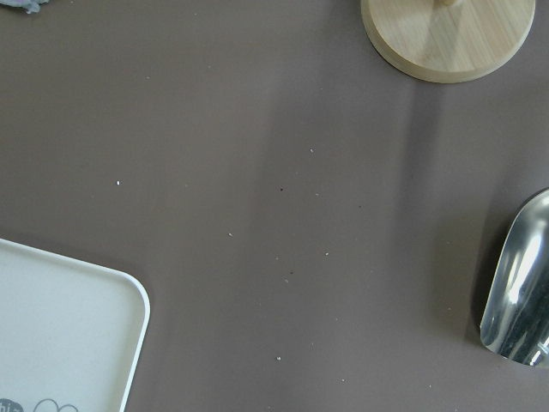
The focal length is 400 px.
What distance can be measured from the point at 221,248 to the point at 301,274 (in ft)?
0.240

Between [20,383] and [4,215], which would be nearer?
[20,383]

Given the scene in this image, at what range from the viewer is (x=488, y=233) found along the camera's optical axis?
33.1 centimetres

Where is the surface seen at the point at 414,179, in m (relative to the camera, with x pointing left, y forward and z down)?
(-0.120, 0.342, -0.021)

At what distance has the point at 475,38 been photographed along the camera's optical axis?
341 mm

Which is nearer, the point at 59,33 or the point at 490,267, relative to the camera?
the point at 490,267

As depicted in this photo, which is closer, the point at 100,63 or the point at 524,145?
the point at 524,145

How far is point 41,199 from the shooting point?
368 millimetres

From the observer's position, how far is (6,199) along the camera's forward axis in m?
0.371

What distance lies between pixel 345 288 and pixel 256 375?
104mm

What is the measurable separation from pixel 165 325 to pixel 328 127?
0.226 m

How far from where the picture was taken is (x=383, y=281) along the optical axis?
0.334m

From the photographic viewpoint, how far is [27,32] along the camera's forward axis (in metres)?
0.391

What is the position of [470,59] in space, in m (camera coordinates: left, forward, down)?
(-0.167, 0.340, -0.124)

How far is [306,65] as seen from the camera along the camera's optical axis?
36.3 centimetres

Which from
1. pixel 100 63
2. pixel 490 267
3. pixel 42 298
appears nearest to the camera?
pixel 490 267

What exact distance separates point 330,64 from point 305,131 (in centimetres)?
6.6

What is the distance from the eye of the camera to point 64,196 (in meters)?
0.366

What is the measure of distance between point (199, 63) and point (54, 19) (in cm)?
15.7

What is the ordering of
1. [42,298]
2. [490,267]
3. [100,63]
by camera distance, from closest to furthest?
1. [490,267]
2. [42,298]
3. [100,63]

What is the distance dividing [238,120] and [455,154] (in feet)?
0.631

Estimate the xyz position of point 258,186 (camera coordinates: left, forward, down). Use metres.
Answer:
(0.015, 0.353, -0.016)

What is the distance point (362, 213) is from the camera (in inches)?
13.47
